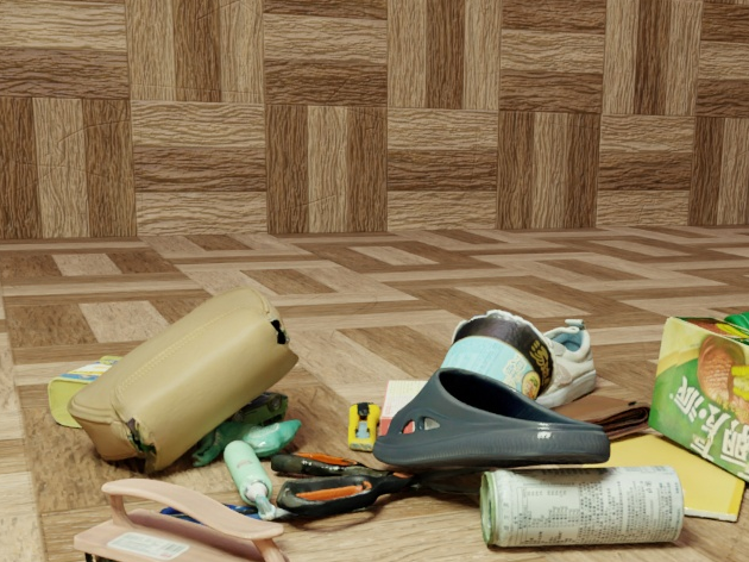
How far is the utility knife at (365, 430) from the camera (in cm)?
109.9
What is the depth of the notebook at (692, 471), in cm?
98.5
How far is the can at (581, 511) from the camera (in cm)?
81.8
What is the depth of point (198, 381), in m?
0.95
